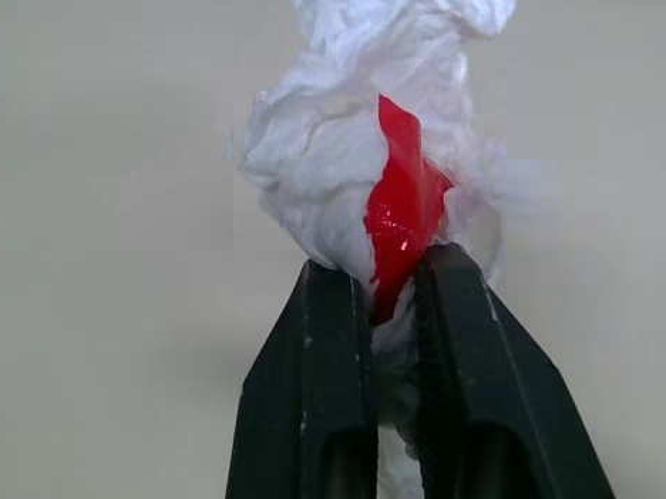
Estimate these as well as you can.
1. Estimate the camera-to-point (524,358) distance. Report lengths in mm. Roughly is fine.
approximately 67 mm
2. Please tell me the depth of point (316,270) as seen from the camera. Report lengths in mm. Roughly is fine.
approximately 80 mm
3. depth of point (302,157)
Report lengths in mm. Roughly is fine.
approximately 84 mm
